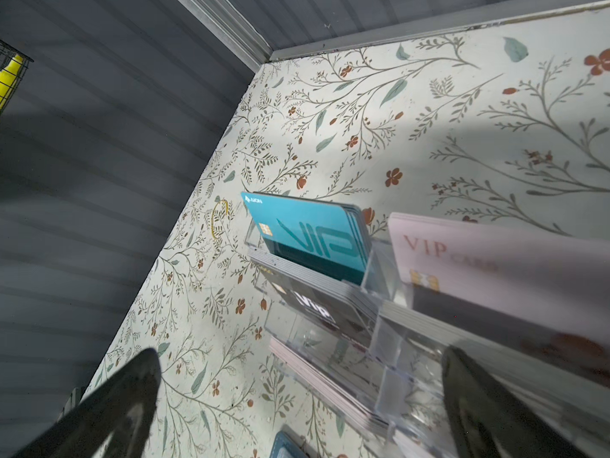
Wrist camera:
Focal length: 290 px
To center the gripper on the blurred pale pink card at pixel (528,271), go left or right? Right
